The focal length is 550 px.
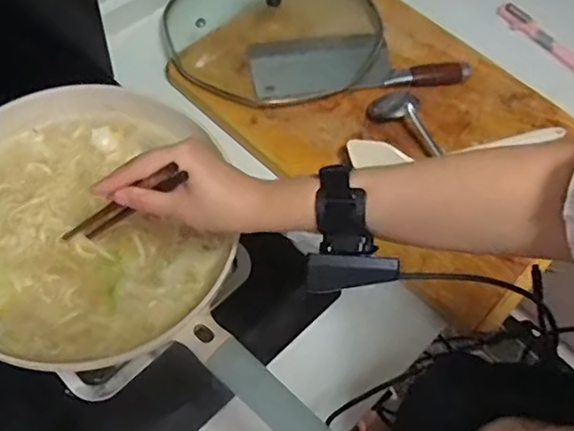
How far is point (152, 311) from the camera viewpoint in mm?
512

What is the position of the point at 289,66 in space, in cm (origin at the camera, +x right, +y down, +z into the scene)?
(0.2, -20.7, 78.6)

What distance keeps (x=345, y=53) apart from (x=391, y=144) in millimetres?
148

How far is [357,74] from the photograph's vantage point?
790 mm

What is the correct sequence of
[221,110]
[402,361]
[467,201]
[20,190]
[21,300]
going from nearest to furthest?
1. [467,201]
2. [21,300]
3. [20,190]
4. [402,361]
5. [221,110]

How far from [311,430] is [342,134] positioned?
1.433ft

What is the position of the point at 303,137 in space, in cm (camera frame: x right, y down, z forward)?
(2.0, -10.4, 75.6)

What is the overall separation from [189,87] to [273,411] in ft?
1.618

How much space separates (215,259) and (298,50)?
1.228ft

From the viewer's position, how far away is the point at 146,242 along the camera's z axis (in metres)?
0.547

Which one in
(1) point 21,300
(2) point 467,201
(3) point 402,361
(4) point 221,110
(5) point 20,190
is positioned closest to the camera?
(2) point 467,201

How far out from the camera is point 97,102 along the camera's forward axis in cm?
60.1

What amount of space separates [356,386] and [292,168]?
28.8cm

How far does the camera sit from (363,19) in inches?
33.62

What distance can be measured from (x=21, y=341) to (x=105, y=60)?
0.442 meters

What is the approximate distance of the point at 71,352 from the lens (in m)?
0.486

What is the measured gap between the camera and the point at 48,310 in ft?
1.630

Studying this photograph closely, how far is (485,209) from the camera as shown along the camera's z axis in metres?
0.376

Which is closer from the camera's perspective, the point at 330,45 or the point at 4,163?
the point at 4,163

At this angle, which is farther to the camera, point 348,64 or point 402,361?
point 348,64

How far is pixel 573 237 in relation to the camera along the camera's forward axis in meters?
0.334

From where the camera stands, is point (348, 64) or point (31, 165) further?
point (348, 64)

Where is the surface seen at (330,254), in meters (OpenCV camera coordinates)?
(0.032, 0.031, 0.428)
